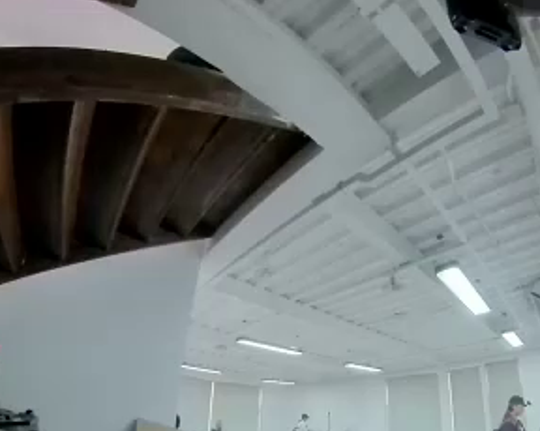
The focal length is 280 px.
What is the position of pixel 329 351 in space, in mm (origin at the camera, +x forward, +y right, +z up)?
(4626, 1017, -2432)

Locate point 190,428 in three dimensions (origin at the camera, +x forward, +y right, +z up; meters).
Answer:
(4.712, -1.871, -4.110)

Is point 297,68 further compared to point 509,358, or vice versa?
point 509,358

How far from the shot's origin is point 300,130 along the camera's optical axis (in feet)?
4.34

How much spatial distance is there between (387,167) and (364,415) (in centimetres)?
553.8

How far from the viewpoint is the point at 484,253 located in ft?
6.86

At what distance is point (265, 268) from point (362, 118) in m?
1.94

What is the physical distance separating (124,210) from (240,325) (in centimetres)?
292.9

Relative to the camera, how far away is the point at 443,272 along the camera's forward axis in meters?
1.79

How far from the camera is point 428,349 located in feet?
14.06

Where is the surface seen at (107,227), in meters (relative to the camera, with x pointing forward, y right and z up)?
(1.571, -0.897, -0.024)

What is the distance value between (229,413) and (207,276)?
4316mm

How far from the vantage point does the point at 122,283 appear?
1773 millimetres

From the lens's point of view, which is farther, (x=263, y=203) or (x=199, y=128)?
(x=263, y=203)

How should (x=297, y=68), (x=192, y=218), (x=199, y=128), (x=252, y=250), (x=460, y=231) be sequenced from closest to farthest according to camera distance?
(x=297, y=68) → (x=199, y=128) → (x=460, y=231) → (x=192, y=218) → (x=252, y=250)

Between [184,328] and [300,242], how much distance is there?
1.17 meters

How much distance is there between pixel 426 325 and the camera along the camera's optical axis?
11.691ft

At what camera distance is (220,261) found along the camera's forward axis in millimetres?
2313

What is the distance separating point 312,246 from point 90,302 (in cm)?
171.3

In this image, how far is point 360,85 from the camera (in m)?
1.37

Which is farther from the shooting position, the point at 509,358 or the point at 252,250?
the point at 509,358

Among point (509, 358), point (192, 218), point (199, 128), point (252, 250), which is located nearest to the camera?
point (199, 128)

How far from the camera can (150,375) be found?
1596 mm
